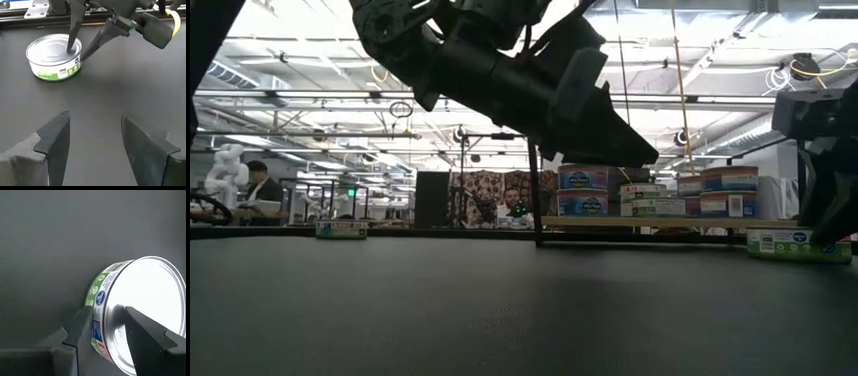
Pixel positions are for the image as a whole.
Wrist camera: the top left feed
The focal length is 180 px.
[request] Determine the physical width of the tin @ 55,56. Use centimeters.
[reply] 8.0cm.
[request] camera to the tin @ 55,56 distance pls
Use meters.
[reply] 0.256m.
